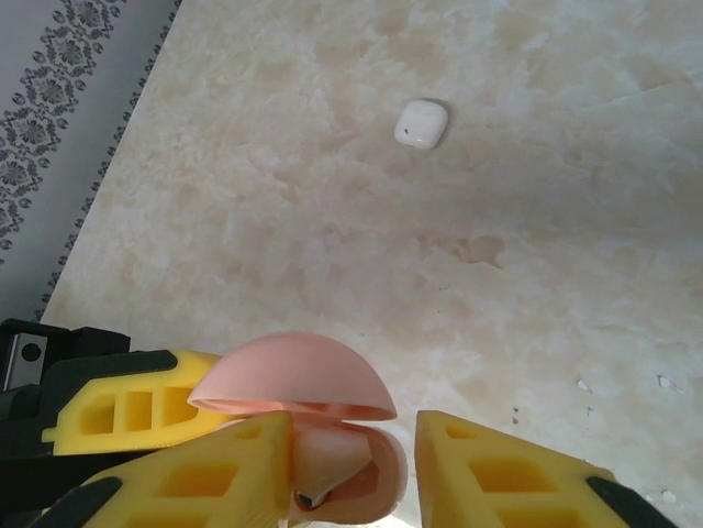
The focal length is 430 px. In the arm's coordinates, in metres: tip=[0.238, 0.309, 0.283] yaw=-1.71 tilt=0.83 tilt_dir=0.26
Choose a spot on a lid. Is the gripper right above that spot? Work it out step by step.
Lid: pixel (305, 373)
Where the gripper would land: (356, 431)
Gap right in the picture: about -0.010 m
Gap up in the picture: about 0.013 m
Picture right, in the arm's axes = (cos(yaw), sin(yaw)) = (cos(-1.71), sin(-1.71)) = (-0.139, -0.990)
Picture up, in the arm's axes = (-sin(yaw), cos(yaw)) = (0.990, -0.139)
Move = gap right * picture right + gap up * picture up = -0.010 * (-0.139, -0.990) + 0.013 * (0.990, -0.139) = (0.014, 0.008) m
New position = tip + move = (0.238, 0.309) + (0.014, 0.008) = (0.252, 0.317) m
Distance to move = sqrt(0.014^2 + 0.008^2) = 0.016 m
Lined up (within 0.02 m)? 0.016 < 0.02, so yes
